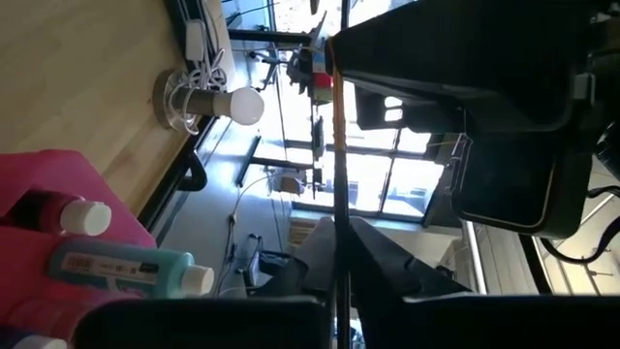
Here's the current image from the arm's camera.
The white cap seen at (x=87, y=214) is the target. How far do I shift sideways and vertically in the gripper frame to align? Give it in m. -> 0.187 m left, 0.057 m down
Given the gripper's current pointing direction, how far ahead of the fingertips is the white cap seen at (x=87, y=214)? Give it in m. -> ~0.116 m
